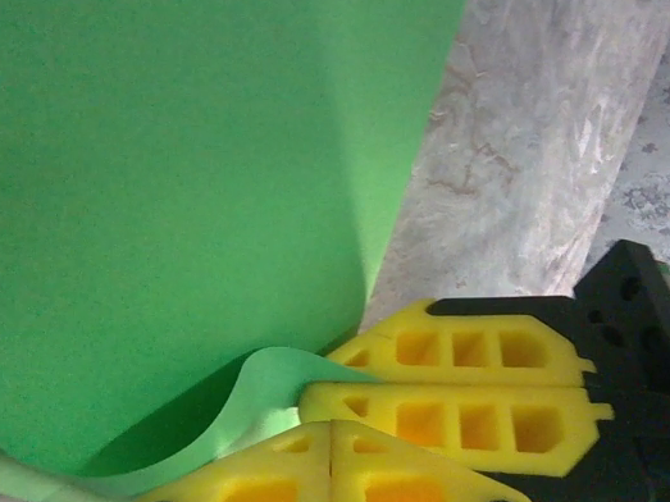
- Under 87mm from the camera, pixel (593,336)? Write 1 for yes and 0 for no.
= 0
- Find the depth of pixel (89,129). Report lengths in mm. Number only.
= 61
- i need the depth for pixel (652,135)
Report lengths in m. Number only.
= 0.563
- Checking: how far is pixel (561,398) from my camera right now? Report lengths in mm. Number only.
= 107
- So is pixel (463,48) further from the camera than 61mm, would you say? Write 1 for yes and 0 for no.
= 1
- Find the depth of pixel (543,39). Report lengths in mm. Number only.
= 188
